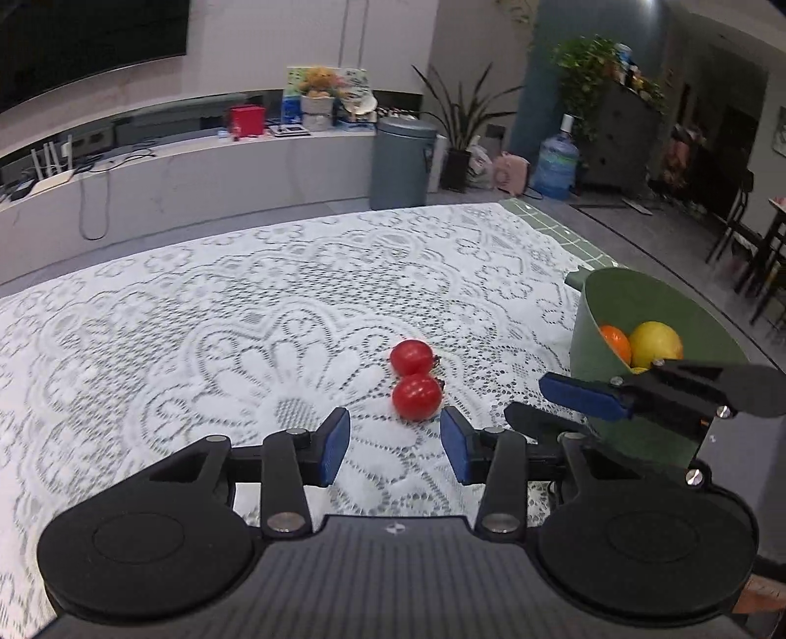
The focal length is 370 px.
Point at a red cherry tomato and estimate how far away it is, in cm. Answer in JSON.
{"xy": [418, 393], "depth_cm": 23.4}
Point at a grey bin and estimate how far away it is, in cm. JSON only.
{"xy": [405, 143], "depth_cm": 131.4}
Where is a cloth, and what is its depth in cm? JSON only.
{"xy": [244, 335], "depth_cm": 28.1}
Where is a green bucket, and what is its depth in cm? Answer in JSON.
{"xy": [623, 298], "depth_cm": 30.3}
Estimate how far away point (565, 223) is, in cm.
182.7
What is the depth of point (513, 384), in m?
0.281
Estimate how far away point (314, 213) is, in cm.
146.2
